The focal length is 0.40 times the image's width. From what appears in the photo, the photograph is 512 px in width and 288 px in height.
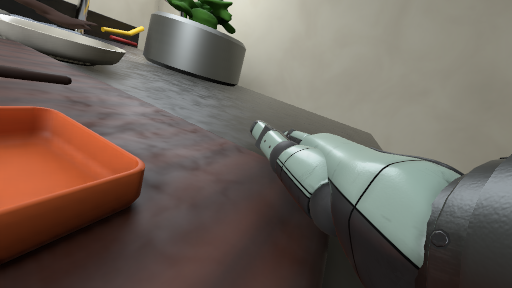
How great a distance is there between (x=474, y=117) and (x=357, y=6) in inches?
43.36

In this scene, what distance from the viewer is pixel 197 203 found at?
0.13m

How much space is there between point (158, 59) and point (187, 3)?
31.5 cm

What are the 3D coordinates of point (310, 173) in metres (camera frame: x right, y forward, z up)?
(0.024, 0.094, -0.013)

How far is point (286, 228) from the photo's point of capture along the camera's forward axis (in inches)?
5.21

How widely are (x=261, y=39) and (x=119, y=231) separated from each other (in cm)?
206.8

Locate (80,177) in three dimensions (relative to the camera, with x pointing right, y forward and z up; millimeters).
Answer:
(-91, 113, -17)

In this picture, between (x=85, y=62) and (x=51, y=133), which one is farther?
(x=85, y=62)

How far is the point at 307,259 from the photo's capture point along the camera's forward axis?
4.46 inches

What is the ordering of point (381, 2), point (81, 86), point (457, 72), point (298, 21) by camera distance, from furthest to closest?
point (298, 21), point (381, 2), point (457, 72), point (81, 86)

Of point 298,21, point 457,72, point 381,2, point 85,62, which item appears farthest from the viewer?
point 298,21

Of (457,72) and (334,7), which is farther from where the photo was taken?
(334,7)

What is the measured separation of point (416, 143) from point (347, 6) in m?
1.14

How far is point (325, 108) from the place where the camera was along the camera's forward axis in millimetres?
1800

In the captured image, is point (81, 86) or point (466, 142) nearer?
point (81, 86)

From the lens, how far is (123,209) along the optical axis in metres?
0.11

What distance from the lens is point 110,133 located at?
0.578 ft

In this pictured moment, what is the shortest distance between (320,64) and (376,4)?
53.1cm

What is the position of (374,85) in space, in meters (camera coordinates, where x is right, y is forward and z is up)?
(0.891, 1.636, 0.440)

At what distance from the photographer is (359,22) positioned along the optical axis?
161.2 centimetres

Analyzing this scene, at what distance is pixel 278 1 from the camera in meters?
1.82

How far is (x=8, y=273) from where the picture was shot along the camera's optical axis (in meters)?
0.07

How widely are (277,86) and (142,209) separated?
6.287 feet
